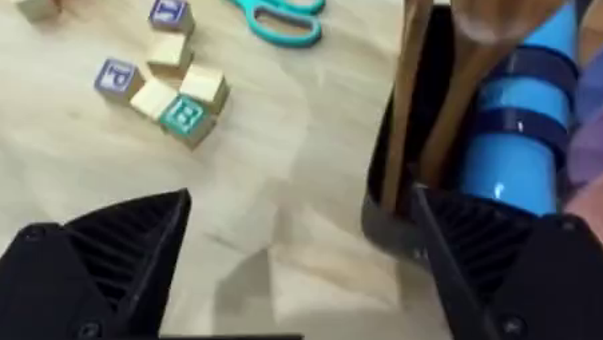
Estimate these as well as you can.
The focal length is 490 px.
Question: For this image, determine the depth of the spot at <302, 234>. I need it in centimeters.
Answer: 40.2 centimeters, roughly.

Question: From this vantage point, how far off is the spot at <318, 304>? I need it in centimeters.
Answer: It's about 38.4 centimeters away.

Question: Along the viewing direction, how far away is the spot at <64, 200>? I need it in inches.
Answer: Roughly 15.9 inches.

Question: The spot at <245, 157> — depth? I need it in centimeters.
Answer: That's 42.2 centimeters.

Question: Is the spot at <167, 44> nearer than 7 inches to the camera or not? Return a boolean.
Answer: False

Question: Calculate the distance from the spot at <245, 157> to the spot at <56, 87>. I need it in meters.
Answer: Estimated: 0.184 meters.

